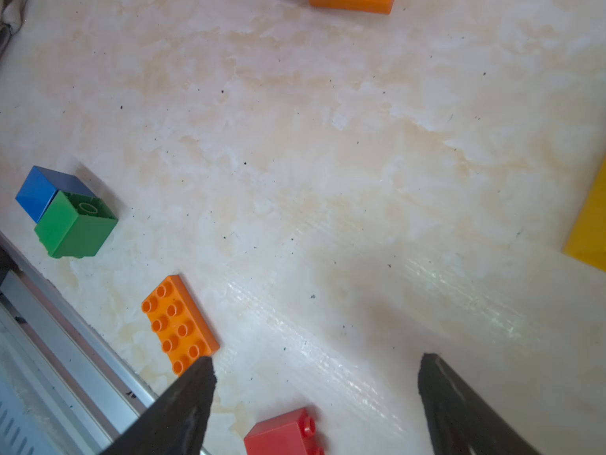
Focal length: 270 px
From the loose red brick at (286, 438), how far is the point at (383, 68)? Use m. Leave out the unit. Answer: 0.233
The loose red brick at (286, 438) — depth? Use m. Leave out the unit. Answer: 0.160
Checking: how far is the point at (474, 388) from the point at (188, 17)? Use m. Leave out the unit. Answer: 0.347
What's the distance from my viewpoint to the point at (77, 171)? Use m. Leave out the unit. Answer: 0.264
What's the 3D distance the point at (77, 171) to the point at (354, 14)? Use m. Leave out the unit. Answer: 0.284
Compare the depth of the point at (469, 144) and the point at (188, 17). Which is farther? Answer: point at (188, 17)
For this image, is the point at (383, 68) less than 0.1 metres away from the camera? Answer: No
